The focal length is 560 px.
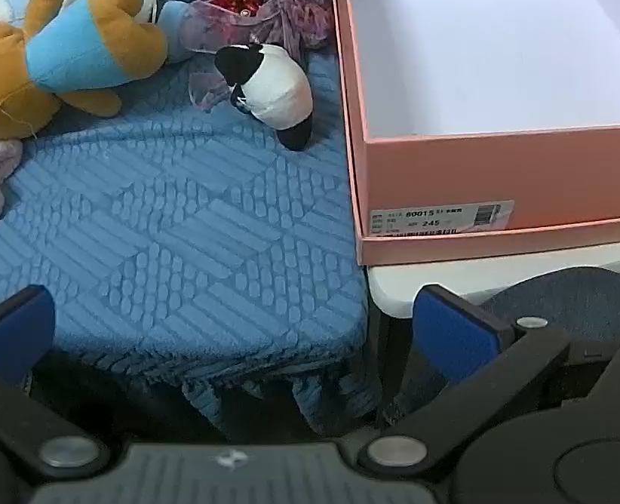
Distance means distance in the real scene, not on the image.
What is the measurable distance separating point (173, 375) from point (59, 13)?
292 millimetres

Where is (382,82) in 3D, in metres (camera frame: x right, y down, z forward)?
(0.064, -0.143, 0.470)

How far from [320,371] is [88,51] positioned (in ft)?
0.96

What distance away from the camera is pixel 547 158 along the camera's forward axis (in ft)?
0.98

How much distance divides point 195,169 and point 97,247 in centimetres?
9.7

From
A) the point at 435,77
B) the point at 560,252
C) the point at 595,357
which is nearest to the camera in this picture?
the point at 595,357

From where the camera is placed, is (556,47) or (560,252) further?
(556,47)

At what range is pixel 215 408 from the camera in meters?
0.46

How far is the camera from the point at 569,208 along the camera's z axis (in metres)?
0.34

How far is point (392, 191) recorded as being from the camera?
1.043 ft

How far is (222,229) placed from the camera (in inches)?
15.83

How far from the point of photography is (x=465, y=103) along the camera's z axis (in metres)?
0.45

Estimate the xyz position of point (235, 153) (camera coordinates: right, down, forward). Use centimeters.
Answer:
(-5.7, -7.6, 43.6)

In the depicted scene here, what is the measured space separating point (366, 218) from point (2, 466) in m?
0.30

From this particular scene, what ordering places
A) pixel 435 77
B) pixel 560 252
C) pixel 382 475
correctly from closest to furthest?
pixel 382 475 < pixel 560 252 < pixel 435 77

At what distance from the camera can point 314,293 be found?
37.7 centimetres

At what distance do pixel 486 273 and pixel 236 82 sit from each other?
0.22 meters

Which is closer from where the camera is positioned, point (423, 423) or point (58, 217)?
point (423, 423)

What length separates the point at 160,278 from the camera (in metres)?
0.38

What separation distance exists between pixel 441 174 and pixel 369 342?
0.455 ft

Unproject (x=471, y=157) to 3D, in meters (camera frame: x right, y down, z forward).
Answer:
(0.087, -0.049, 0.296)

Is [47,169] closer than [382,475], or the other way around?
[382,475]

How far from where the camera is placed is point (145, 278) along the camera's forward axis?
38.4cm
